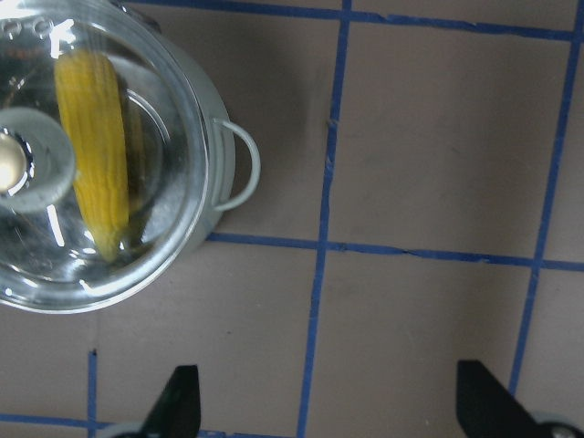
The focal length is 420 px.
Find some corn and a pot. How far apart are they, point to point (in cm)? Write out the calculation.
Corn: pixel (86, 81), depth ≈ 34.2 cm
Pot: pixel (119, 131), depth ≈ 36.4 cm
Offset in the image plane ≈ 4.0 cm
Depth offset = 36.4 − 34.2 = 2.2 cm
Straight-line distance = √(offset in the image plane² + depth offset²) = √(4.0² + 2.2²) = 4.6 cm
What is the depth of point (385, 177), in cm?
44.7
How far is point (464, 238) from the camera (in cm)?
45.8
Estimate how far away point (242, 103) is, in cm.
43.5
